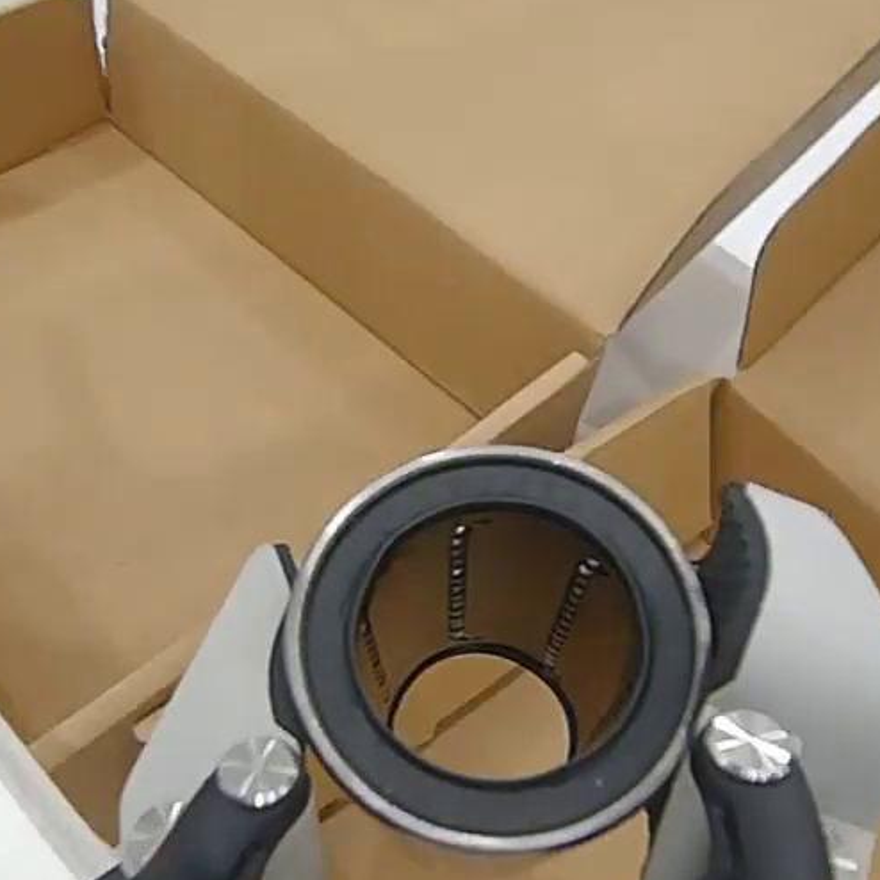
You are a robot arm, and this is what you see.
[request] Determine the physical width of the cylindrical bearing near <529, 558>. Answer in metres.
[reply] 0.048 metres
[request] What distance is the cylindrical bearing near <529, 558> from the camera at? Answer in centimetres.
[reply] 11.6 centimetres
